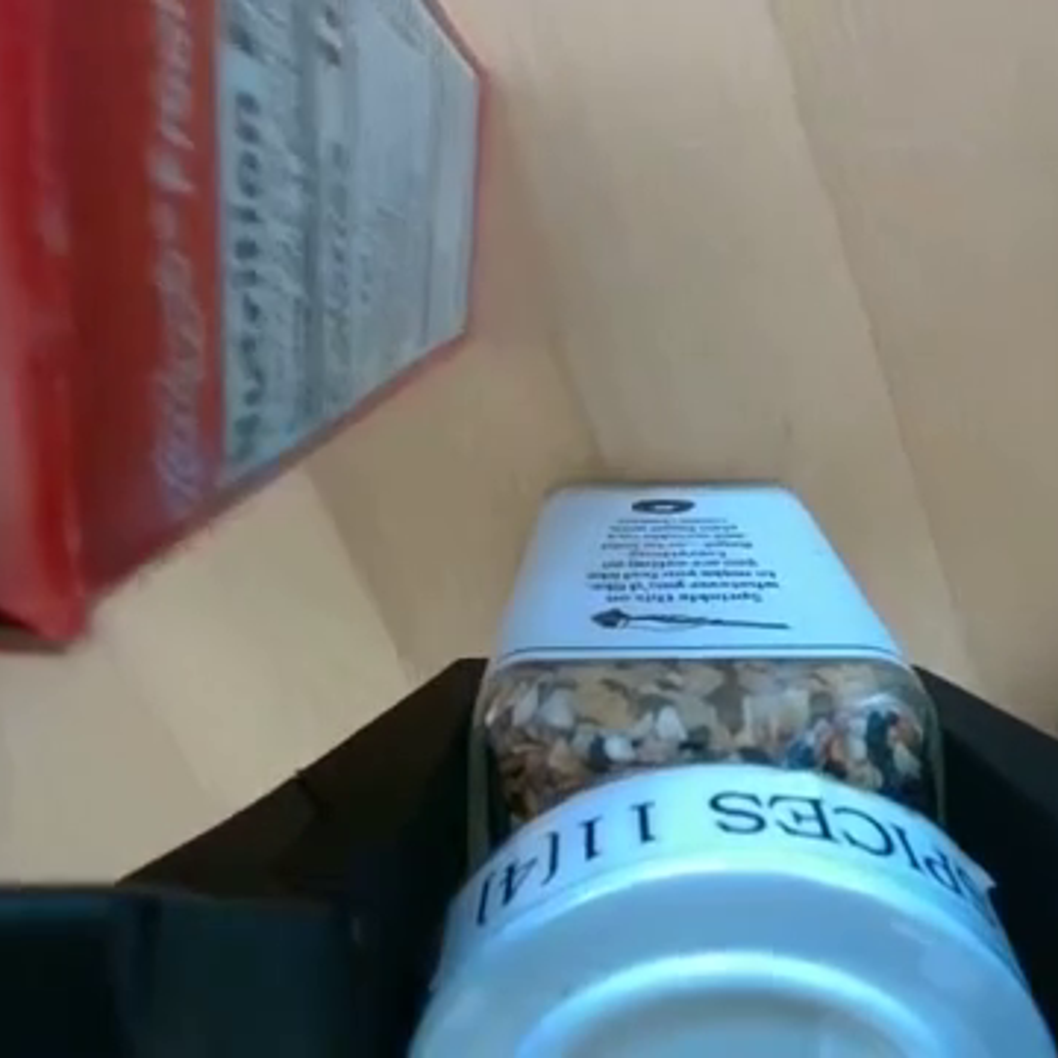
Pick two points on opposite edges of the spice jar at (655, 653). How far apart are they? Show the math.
True size ≈ 3.9 cm
Opposite edges: (493, 657), (899, 648)
Size in the image = √((899 - 493)² + (657 - 648)²) = 406 px
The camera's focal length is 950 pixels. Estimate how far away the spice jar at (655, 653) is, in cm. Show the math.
Distance from the camera = focal length × true size / size in the image = 950 × 3.9 / 406 = 9.1 cm
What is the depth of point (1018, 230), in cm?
14.8
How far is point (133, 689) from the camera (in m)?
0.172
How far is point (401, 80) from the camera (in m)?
0.087
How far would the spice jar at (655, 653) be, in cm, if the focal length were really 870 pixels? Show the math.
Distance from the camera = focal length × true size / size in the image = 870 × 3.9 / 406 = 8.4 cm
